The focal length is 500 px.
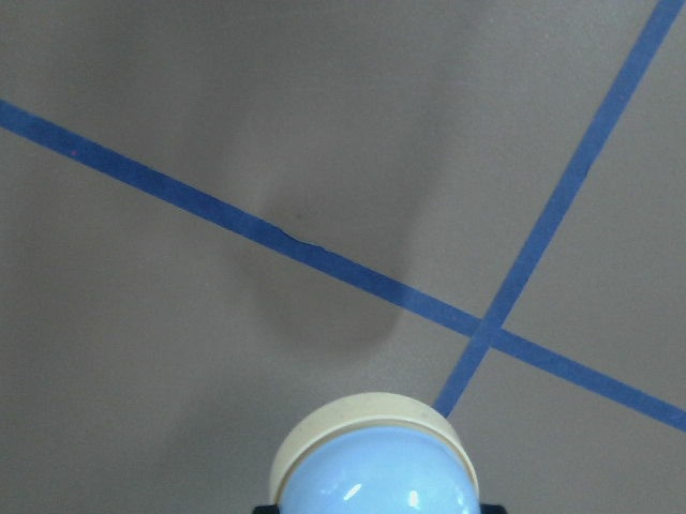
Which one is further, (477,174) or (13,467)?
(13,467)

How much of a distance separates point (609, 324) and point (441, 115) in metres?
0.123

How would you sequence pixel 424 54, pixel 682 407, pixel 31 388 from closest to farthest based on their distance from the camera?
pixel 424 54
pixel 31 388
pixel 682 407

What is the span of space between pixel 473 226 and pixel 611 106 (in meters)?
0.073

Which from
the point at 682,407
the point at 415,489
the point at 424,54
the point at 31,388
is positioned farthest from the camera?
the point at 682,407

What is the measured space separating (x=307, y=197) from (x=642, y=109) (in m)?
0.142

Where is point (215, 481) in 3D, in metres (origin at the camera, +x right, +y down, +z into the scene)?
(-0.060, 0.105, 0.234)

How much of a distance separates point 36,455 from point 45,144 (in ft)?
0.464

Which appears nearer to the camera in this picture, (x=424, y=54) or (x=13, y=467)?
(x=424, y=54)

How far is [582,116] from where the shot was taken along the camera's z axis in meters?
0.203

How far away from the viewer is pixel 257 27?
0.189m

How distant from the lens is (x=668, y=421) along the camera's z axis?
0.789 feet

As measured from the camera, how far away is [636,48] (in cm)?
19.8

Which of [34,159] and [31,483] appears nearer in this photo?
[34,159]

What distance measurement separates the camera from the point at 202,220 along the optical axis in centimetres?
20.5

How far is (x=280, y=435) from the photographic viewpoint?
0.754ft

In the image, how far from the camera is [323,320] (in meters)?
0.218

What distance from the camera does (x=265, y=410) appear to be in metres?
0.226

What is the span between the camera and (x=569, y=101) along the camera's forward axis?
202mm

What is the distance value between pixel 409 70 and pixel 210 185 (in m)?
0.092

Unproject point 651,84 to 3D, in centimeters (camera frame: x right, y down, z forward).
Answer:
(12.5, -7.1, 20.1)

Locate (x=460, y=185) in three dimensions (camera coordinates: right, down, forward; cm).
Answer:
(4.9, -3.1, 20.8)

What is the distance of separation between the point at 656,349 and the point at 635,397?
0.026m
